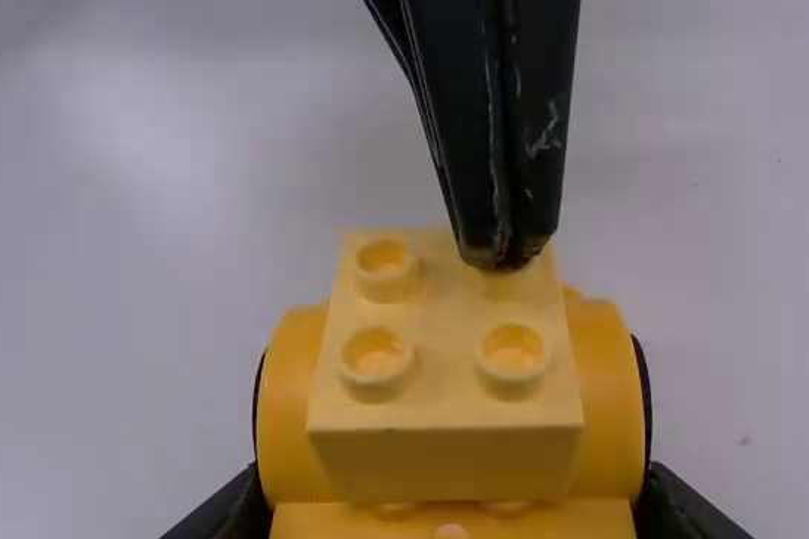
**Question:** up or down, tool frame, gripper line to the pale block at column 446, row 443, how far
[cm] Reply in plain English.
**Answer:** In the gripper's frame, the pale block sits relative to its pointing line, up or down, at 2.6 centimeters up.

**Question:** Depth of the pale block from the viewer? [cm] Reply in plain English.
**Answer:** The z-distance from the camera to the pale block is 6.8 centimeters.

